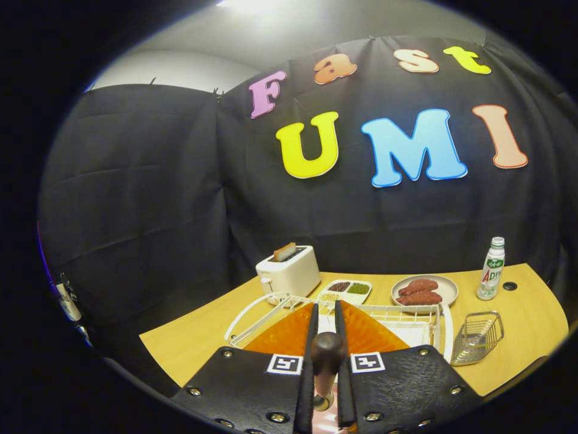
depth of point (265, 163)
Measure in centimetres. roughly 91.6 centimetres
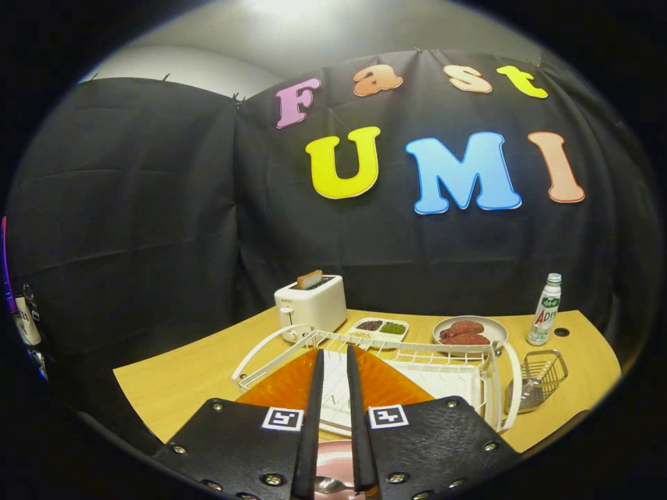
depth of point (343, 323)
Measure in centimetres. roughly 66.6 centimetres
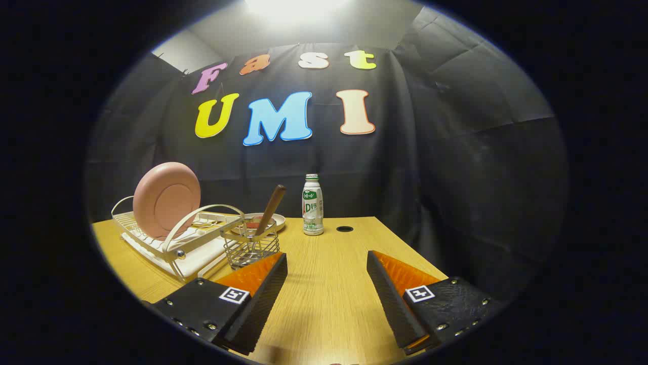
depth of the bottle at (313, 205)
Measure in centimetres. roughly 48.0 centimetres
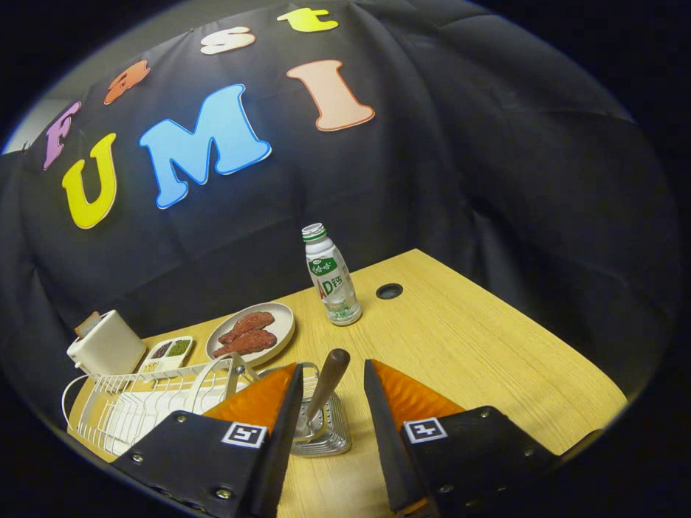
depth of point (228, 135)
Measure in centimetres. roughly 47.3 centimetres
